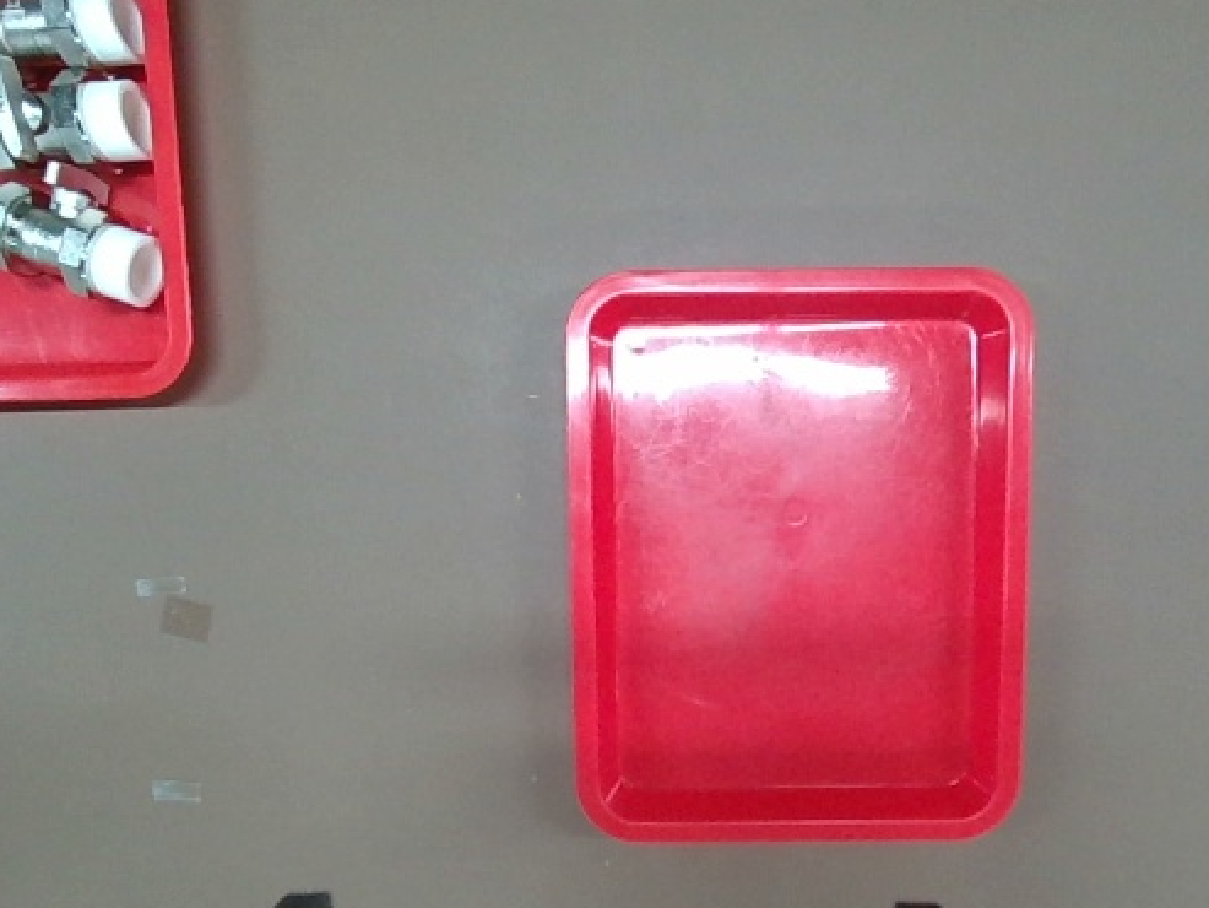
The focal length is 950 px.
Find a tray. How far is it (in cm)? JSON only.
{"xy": [803, 438], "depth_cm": 56.6}
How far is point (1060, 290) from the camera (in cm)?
55.5
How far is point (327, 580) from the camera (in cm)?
58.1
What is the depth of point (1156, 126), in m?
0.544
